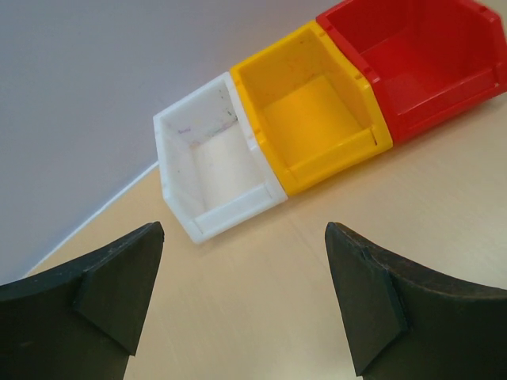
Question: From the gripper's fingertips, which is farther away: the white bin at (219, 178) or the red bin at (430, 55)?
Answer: The red bin

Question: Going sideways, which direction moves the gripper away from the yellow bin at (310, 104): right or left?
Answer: Left

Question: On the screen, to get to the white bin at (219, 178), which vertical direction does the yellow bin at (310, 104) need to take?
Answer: Down

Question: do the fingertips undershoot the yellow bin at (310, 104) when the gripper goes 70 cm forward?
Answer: Nope

